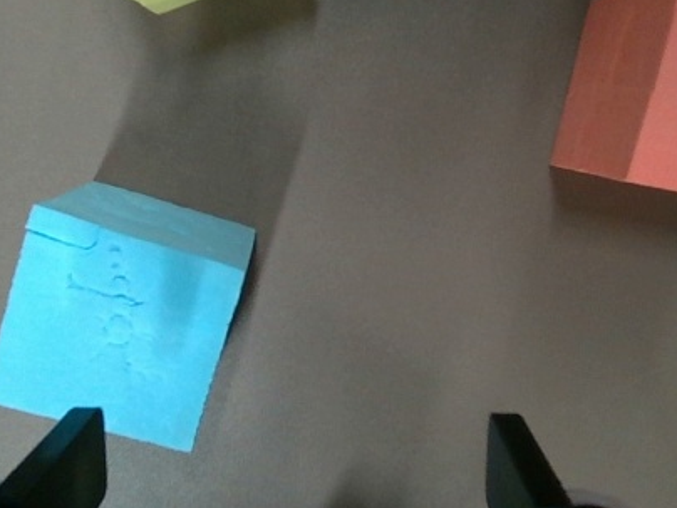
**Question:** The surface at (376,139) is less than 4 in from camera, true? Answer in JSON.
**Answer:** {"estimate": false}

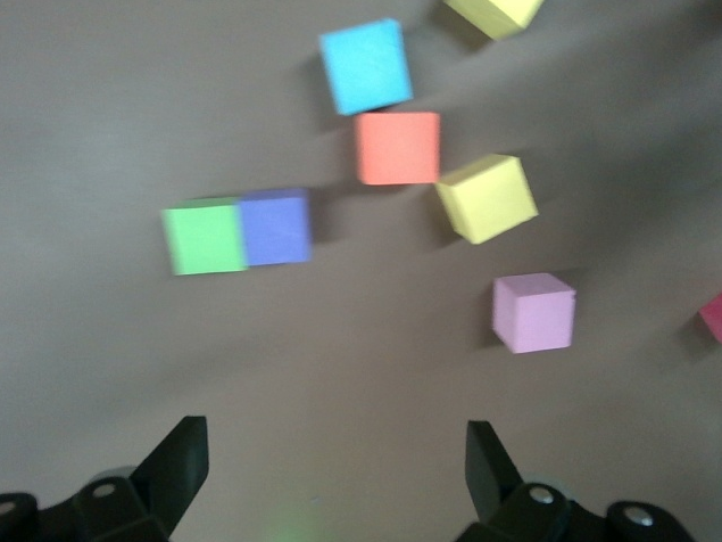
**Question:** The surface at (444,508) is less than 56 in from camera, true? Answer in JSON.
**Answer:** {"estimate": true}

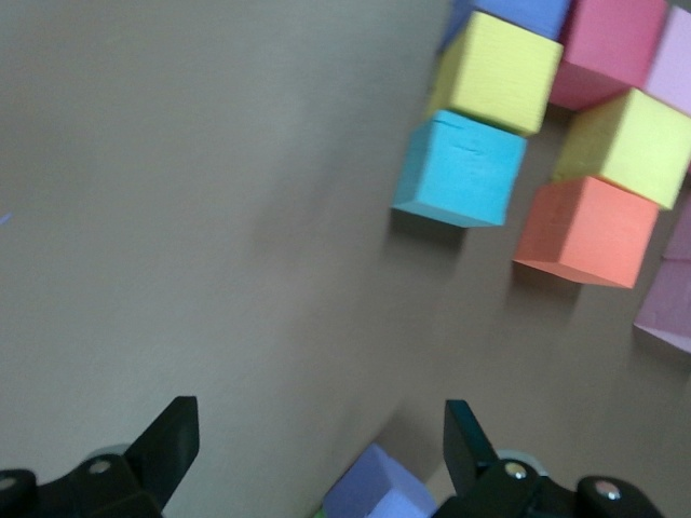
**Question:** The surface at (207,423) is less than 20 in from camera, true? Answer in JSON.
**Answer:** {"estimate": true}

